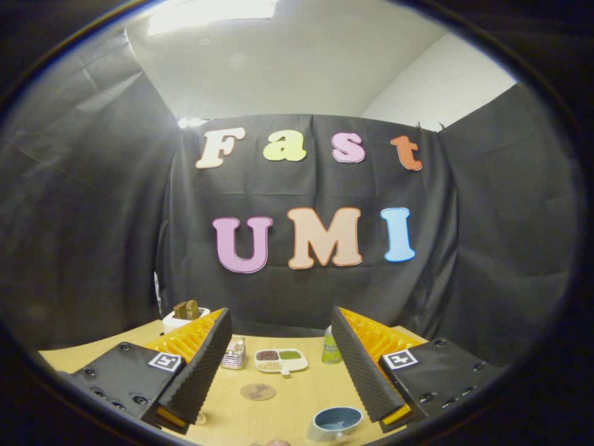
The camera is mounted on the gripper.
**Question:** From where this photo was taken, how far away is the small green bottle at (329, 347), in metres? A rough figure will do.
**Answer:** 0.47 metres

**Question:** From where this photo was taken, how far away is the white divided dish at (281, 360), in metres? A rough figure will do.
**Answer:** 0.49 metres

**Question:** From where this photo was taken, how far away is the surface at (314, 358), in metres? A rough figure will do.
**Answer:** 0.52 metres

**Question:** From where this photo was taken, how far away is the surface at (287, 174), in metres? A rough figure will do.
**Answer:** 1.00 metres

